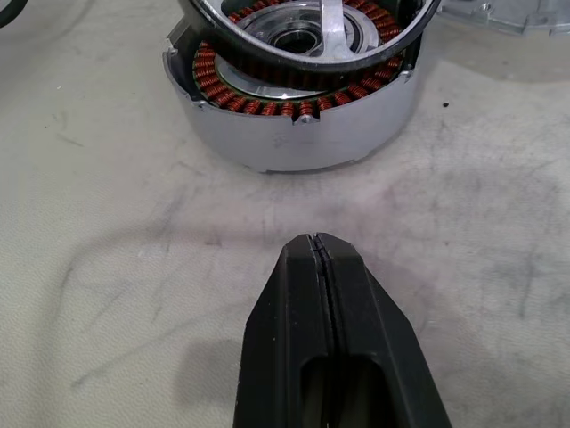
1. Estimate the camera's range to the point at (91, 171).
About 5.4 inches
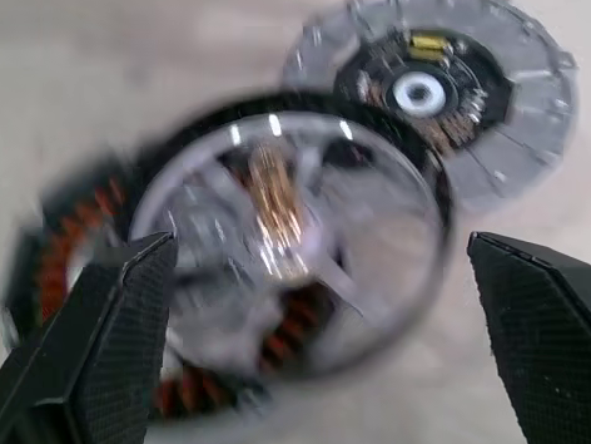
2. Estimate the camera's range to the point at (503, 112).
About 6.1 inches
